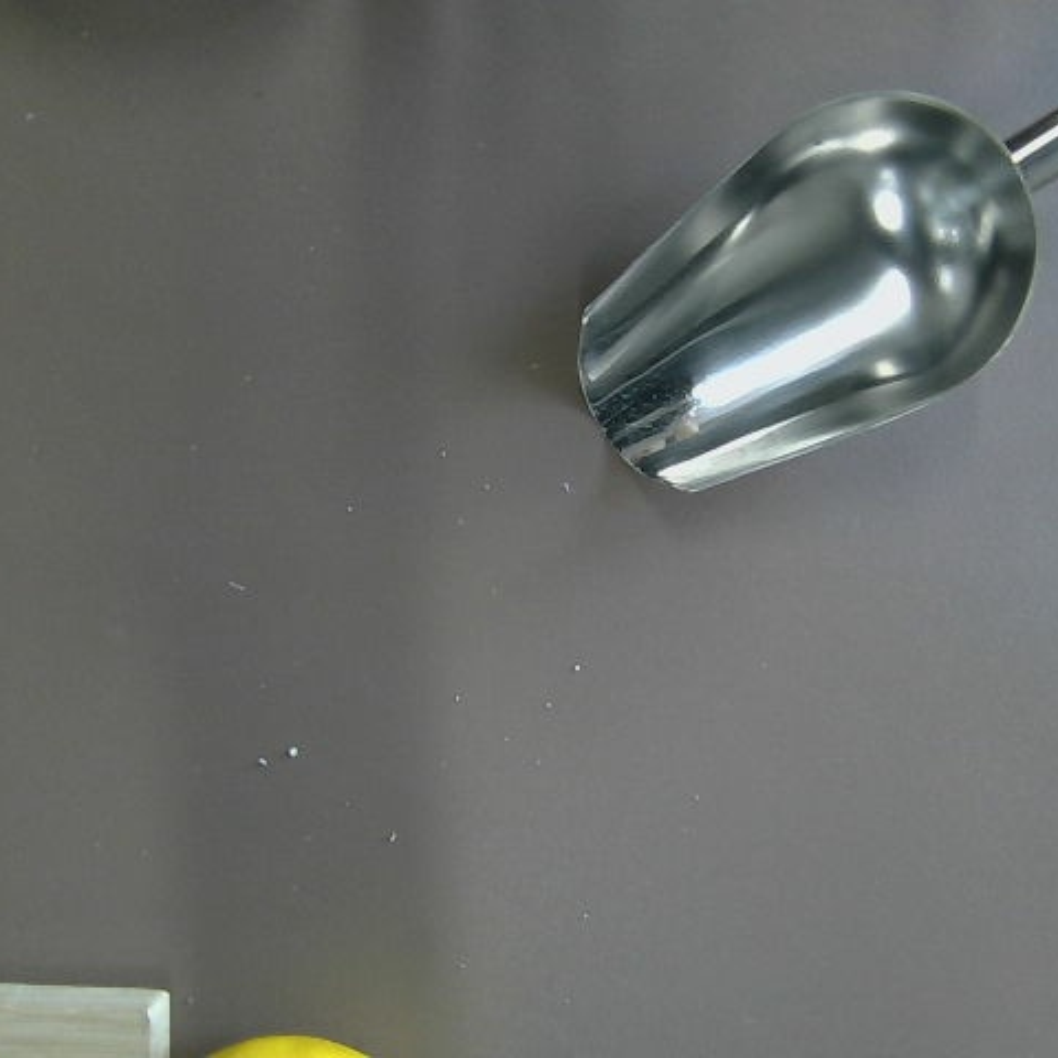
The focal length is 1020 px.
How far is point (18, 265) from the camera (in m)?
0.347
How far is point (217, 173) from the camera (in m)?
0.347
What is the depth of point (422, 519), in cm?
35.1
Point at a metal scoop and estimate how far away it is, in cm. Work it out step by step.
Pixel: (816, 320)
Opposite edges: (842, 99), (1020, 313)
Apparent size = sqrt((1020 - 842)**2 + (313 - 99)**2) = 278 px
Actual size ~ 8.5 cm
Depth = focal length * actual size / apparent size = 1020 * 8.5 / 278 = 31.2 cm
